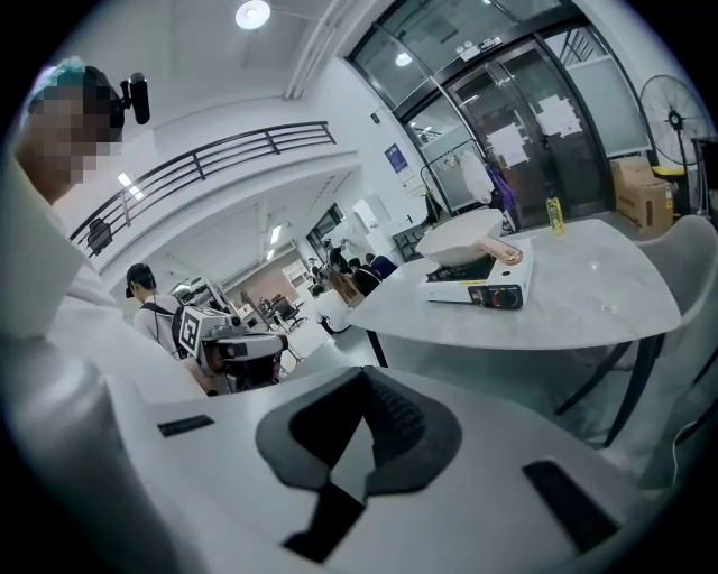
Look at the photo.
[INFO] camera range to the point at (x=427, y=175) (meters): 2.49
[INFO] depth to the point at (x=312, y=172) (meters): 2.58
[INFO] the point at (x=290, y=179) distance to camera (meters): 2.38
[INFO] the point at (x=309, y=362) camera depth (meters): 2.19
